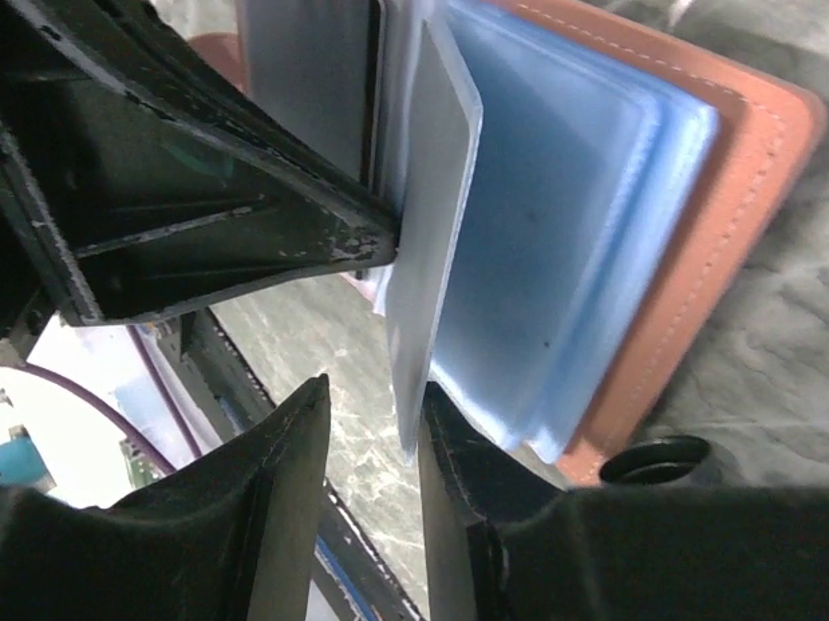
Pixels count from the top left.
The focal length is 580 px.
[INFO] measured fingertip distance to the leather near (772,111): 10.2cm
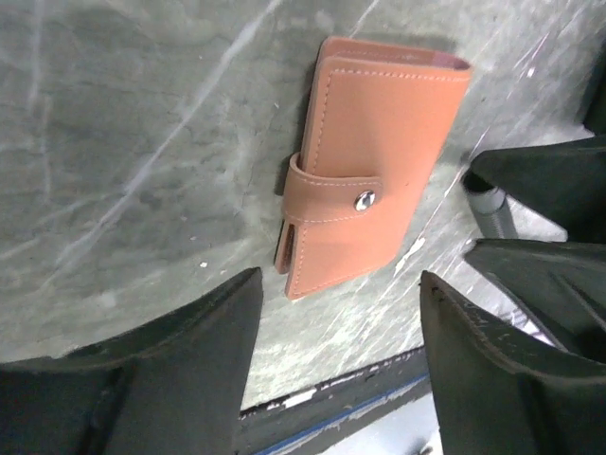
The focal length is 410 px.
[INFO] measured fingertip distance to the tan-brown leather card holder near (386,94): 6.8cm
